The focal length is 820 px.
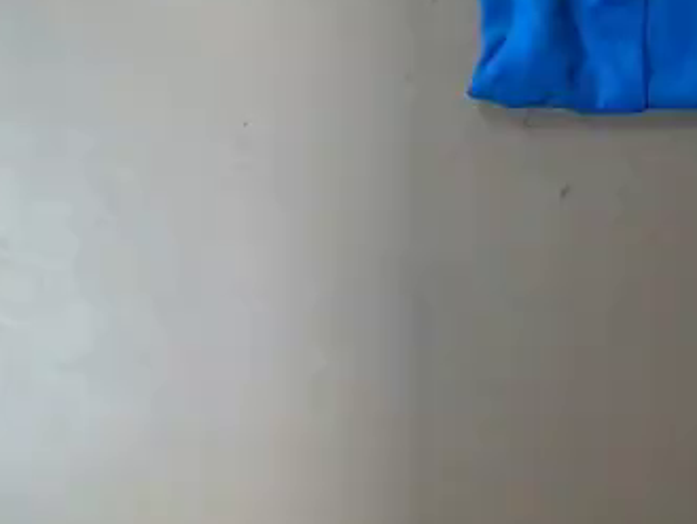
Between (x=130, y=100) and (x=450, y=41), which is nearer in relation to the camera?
(x=450, y=41)

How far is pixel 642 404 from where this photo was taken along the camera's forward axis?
574 millimetres

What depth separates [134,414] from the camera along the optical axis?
2.109 ft

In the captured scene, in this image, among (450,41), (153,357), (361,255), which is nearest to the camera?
(450,41)

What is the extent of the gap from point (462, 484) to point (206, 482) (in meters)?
0.197

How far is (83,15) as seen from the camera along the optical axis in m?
0.594

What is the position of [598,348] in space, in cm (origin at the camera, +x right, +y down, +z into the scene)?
(18.0, 6.3, 57.2)

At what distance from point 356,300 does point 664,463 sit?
10.20 inches

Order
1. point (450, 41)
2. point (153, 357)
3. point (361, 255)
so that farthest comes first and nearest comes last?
point (153, 357) > point (361, 255) > point (450, 41)

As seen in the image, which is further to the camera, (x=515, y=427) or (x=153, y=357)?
(x=153, y=357)

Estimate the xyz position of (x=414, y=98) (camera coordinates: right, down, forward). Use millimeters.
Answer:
(46, -110, 564)

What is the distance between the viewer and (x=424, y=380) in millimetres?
599

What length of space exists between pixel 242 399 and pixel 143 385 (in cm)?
7.5

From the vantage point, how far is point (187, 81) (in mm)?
590

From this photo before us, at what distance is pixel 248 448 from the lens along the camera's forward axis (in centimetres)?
63.2

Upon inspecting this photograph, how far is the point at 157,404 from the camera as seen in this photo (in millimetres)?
638

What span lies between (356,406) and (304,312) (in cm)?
8.0

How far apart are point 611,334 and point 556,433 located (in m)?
0.086

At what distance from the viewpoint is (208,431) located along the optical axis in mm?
635

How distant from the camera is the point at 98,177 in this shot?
2.012 ft

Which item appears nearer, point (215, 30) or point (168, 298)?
point (215, 30)

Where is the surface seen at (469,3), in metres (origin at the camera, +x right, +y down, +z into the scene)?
(0.081, -0.170, 0.547)
